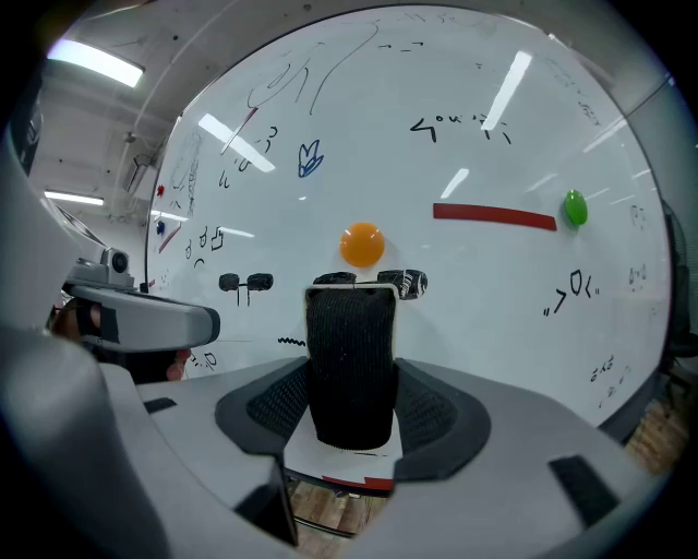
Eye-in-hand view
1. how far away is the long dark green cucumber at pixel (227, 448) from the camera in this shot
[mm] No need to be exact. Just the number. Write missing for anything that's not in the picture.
missing
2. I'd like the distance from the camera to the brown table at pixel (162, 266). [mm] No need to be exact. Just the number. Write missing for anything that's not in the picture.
missing
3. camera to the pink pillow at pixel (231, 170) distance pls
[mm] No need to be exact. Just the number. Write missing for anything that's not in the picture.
missing
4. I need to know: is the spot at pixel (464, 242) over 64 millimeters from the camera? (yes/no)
yes
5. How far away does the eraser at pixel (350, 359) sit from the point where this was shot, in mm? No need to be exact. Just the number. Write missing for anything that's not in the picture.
79
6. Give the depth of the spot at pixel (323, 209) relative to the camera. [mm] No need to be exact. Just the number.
120
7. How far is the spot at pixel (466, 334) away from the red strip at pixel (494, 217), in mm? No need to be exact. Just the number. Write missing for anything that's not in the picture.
83
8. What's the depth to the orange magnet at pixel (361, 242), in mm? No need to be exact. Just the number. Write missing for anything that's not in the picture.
103
